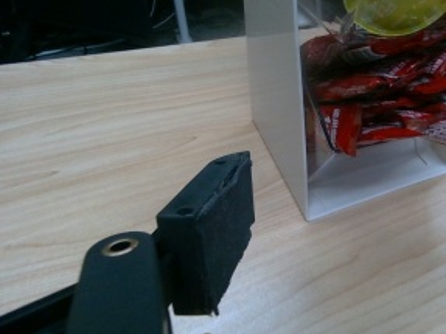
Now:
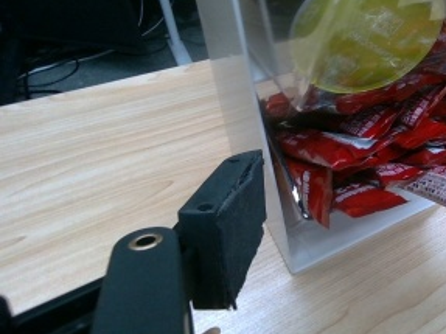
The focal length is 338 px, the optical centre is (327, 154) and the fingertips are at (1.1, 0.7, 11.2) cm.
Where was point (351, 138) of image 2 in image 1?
[382, 73]
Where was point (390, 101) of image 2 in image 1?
[416, 50]
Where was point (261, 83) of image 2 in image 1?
[304, 29]
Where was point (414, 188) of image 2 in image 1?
[429, 134]
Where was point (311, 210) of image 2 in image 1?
[338, 143]
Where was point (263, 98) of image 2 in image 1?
[304, 43]
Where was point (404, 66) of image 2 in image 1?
[432, 14]
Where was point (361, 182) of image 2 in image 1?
[385, 123]
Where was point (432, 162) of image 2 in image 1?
out of view
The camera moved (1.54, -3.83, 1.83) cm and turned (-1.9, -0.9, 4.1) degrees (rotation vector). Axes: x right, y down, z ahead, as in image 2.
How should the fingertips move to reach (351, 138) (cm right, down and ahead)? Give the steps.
Match in image 1: (382, 73)
Lens distortion: small
Without the rotation = (382, 73) rotated by (1.9, 0.9, -4.1) degrees = (382, 57)
Disparity in y = 57 − 138 = -81 px
Pixels from centre = 57 − 154 = -97 px
Depth = (focal length × move down − pixels from centre × move ahead) / disparity = (338 × (-3.83) − (-97) × 1.83) / (-81) = (-1294.54 − (-177.51)) / (-81) = -1117.03 / (-81) = 13.8 cm
Right of the camera = (x − centre x) × depth / focal length = (351 − 327) × 13.8 / 338 = 1.0 cm
Down from the camera = (y − centre y) × depth / focal length = (138 − 154) × 13.8 / 338 = -0.7 cm
From the fingertips = (right, down, depth) − fingertips = (1.0, -0.7, 13.8) − (1.1, 0.7, 11.2) = (-0.1, -1.4, 2.6) cm
Between the fingers? no
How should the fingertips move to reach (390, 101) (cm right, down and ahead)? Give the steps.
Match in image 1: (416, 50)
Lens distortion: small
Without the rotation = (416, 50) rotated by (1.9, 0.9, -4.1) degrees = (415, 31)
Disparity in y = 31 − 101 = -70 px
Pixels from centre = 31 − 154 = -123 px
Depth = (focal length × move down − pixels from centre × move ahead) / disparity = (338 × (-3.83) − (-123) × 1.83) / (-70) = (-1294.54 − (-225.09)) / (-70) = -1069.45 / (-70) = 15.3 cm
Right of the camera = (x − centre x) × depth / focal length = (390 − 327) × 15.3 / 338 = 2.9 cm
Down from the camera = (y − centre y) × depth / focal length = (101 − 154) × 15.3 / 338 = -2.4 cm
From the fingertips = (right, down, depth) − fingertips = (2.9, -2.4, 15.3) − (1.1, 0.7, 11.2) = (1.8, -3.1, 4.1) cm
Between the fingers? no
